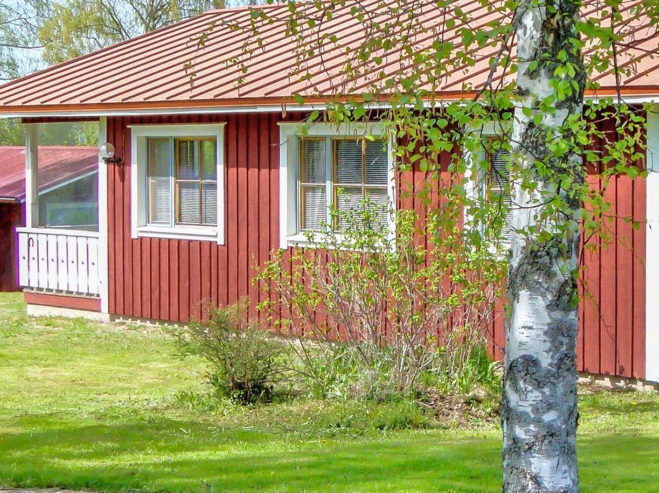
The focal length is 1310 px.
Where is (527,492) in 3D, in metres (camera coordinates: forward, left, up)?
(5.22, -0.80, -0.99)

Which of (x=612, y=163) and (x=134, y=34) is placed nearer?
(x=612, y=163)

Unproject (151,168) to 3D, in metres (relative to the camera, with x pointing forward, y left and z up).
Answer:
(17.78, 2.38, 1.05)

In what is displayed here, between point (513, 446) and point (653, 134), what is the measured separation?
704 centimetres

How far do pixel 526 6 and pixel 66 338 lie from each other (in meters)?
13.2

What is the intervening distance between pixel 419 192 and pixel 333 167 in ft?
31.1

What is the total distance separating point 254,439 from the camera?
10.3 m

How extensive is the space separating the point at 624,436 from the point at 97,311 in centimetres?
1049

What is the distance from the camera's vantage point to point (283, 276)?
12958 millimetres

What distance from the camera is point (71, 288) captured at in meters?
19.3

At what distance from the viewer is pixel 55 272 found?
1961cm

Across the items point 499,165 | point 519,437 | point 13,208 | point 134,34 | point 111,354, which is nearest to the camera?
point 519,437

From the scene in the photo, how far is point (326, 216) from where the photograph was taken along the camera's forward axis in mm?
15026

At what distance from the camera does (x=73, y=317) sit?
19.3 m

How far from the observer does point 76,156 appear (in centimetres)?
2445

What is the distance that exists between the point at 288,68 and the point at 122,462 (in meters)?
6.23

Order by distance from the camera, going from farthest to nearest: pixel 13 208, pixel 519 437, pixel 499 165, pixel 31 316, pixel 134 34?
1. pixel 134 34
2. pixel 13 208
3. pixel 31 316
4. pixel 499 165
5. pixel 519 437

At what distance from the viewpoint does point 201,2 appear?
38.5m

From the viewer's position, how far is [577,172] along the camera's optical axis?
4.82 metres

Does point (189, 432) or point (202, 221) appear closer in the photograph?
point (189, 432)

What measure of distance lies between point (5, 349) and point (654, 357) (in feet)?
27.5

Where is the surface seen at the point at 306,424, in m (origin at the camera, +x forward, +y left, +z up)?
(10.81, 0.19, -1.47)

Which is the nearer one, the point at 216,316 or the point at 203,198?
the point at 216,316
